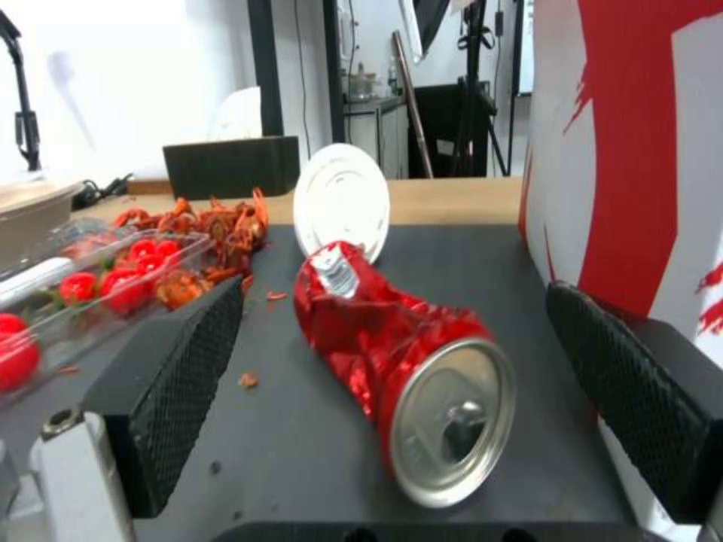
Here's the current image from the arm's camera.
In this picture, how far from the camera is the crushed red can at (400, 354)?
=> roughly 148mm
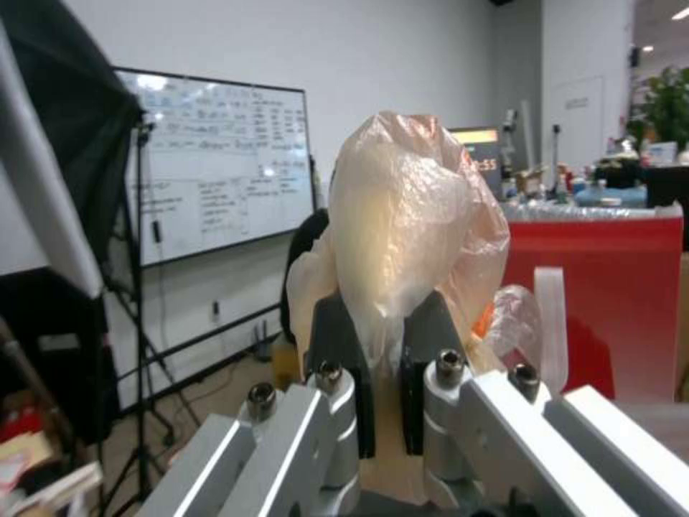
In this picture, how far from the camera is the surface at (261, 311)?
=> roughly 3027mm
